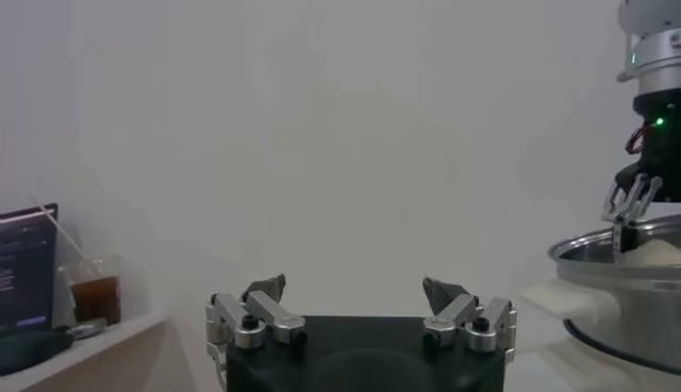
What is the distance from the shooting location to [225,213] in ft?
2.154

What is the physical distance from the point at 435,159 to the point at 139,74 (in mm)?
577

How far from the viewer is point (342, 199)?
0.638 meters

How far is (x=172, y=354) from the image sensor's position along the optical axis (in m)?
0.673

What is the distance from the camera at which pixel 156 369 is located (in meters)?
0.676

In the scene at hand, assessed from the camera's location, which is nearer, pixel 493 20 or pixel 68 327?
pixel 68 327

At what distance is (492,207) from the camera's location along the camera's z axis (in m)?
0.623

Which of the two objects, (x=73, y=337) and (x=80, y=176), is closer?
(x=73, y=337)

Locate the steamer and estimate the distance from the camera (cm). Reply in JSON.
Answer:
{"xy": [628, 276], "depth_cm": 25.5}

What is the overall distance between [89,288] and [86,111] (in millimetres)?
336

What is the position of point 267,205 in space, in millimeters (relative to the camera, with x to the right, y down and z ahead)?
(-135, 6, 649)

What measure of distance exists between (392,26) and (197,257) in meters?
0.555

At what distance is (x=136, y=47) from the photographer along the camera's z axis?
2.168ft

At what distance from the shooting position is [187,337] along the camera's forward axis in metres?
0.669

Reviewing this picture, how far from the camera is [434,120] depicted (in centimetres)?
62.3

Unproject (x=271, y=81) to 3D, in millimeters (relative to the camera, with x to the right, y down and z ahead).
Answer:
(-126, -220, 641)

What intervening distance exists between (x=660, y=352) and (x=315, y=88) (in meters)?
0.567
